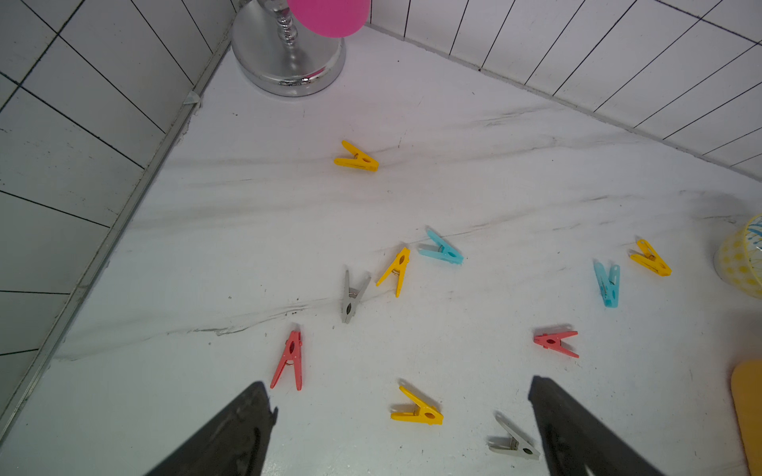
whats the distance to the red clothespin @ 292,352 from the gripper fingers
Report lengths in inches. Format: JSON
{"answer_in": 8.9}

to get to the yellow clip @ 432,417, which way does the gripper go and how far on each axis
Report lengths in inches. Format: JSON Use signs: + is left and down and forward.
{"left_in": -1.8, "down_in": 8.2, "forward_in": 4.6}

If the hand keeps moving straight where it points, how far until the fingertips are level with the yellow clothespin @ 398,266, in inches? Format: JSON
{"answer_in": 8.3}

